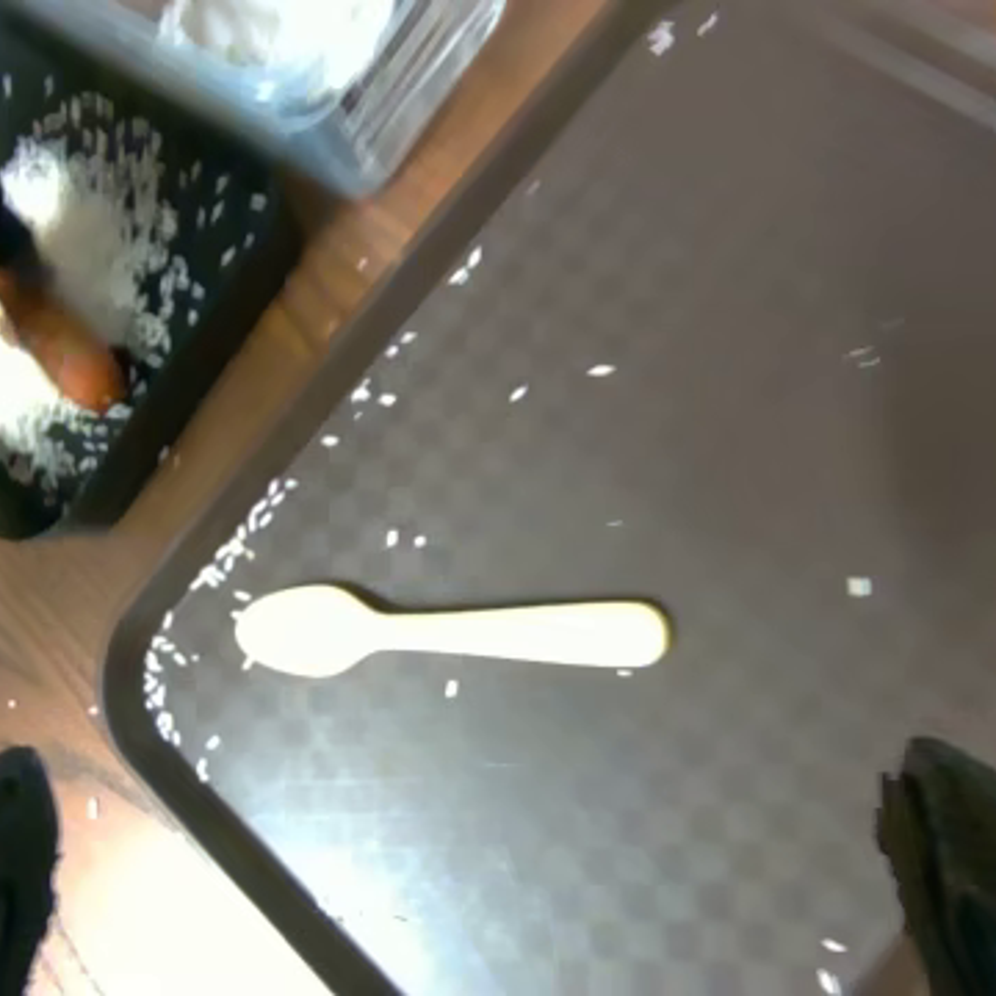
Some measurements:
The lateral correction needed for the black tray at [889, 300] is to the right.
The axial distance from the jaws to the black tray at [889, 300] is 24.8 cm.
